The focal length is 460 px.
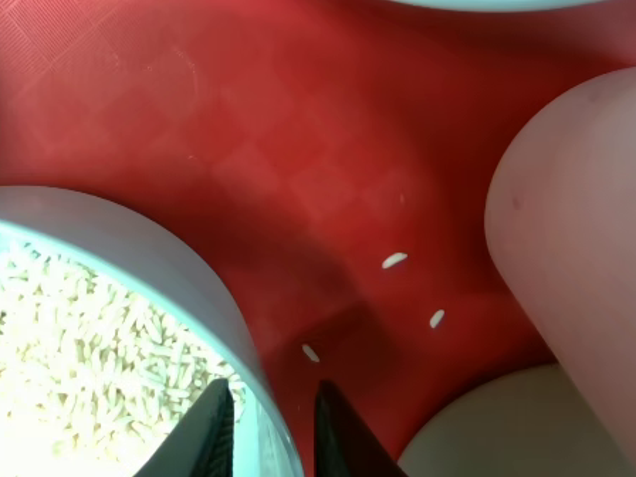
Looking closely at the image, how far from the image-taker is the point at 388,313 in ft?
0.404

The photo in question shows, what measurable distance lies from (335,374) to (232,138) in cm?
7.0

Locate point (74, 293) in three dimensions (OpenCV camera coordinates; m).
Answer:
(-0.057, 0.013, 0.102)

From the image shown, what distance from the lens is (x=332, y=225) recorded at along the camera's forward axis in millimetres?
112

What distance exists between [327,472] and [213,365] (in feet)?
0.145

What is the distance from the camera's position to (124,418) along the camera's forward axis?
4.40 inches

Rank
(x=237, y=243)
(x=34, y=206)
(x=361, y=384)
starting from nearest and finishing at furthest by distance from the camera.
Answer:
(x=34, y=206), (x=237, y=243), (x=361, y=384)

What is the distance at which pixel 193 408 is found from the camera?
77 mm

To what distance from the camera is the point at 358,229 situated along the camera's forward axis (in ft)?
0.371

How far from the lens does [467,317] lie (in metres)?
0.126

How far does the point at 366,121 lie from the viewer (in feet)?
0.339

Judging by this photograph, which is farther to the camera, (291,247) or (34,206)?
(291,247)

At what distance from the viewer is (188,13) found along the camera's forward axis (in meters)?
0.091

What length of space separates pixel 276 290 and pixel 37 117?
68mm

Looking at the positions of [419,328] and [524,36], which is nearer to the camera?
[524,36]

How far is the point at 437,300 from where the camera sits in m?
0.123

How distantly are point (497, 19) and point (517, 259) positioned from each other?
0.049 m

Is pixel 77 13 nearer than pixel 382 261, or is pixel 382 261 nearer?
pixel 77 13

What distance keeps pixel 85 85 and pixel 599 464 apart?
0.127m

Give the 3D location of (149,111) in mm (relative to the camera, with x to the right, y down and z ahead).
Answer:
(-37, -28, 97)

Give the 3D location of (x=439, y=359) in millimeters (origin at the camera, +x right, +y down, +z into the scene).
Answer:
(33, 34, 130)

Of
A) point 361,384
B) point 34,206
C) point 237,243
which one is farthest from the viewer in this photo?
point 361,384

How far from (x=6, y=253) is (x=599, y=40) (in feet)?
0.450
